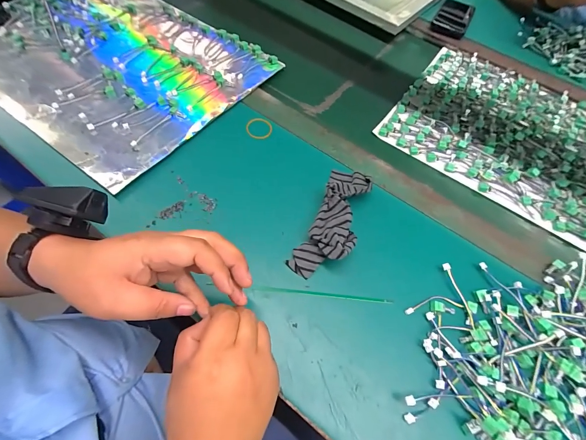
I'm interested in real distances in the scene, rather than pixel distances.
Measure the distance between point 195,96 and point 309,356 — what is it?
0.44 meters

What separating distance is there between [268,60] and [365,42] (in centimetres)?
25.0

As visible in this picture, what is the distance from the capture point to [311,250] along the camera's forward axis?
372 millimetres

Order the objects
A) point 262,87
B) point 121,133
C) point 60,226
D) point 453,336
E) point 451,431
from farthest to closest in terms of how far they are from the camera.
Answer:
point 262,87
point 121,133
point 453,336
point 451,431
point 60,226

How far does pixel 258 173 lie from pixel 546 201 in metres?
0.45

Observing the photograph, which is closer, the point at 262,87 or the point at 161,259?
the point at 161,259

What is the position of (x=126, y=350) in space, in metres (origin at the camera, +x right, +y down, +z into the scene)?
(-0.205, 0.161, 0.362)

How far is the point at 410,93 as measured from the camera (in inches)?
22.50

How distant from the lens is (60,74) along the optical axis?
20.31 inches

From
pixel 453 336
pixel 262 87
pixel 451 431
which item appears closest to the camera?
pixel 451 431

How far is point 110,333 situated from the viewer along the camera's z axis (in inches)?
14.79

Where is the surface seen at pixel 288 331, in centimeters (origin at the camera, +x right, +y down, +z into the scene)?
(-0.5, 12.7, 33.6)

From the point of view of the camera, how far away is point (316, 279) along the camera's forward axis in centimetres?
36.6

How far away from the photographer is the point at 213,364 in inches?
8.13

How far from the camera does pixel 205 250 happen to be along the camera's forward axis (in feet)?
0.73

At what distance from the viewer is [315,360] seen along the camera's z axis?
0.32 m

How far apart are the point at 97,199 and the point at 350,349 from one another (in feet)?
0.98

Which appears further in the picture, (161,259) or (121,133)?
(121,133)

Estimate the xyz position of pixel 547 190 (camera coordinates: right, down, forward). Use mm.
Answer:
(403, -48, 467)

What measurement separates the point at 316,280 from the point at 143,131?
35.1cm

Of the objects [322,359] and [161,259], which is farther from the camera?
[322,359]

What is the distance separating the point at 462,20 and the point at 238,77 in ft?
1.98

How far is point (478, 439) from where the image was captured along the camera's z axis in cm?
29.7
